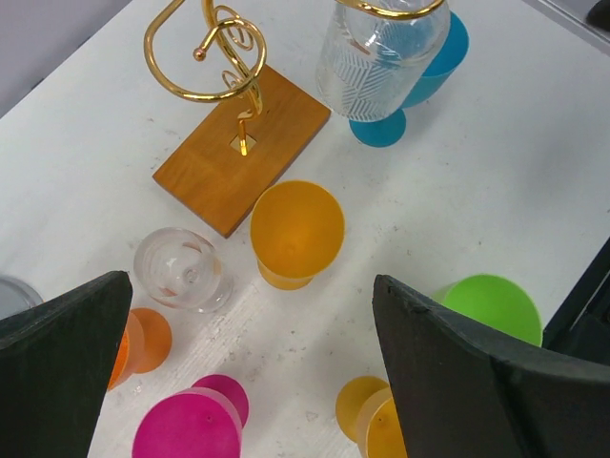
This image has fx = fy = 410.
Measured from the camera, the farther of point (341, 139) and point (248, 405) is point (341, 139).
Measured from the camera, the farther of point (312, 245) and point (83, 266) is point (83, 266).
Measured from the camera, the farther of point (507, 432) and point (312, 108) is point (312, 108).
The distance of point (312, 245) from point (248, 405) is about 0.219 metres.
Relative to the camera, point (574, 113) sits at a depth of 0.588 metres.
